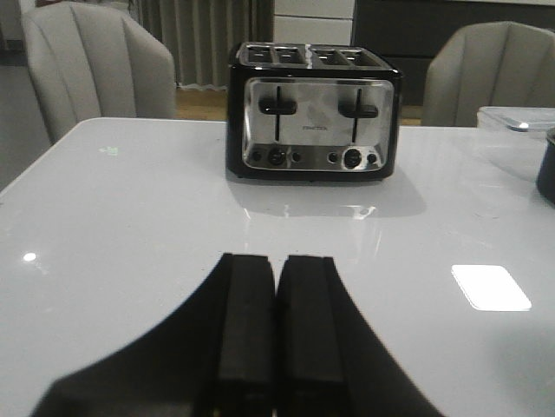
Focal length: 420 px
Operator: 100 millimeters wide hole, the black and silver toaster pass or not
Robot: No.
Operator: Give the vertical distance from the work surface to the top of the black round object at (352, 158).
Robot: 55 millimeters.
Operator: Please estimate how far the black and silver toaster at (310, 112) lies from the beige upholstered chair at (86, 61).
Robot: 1128 millimeters.
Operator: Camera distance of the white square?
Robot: 457 millimeters.
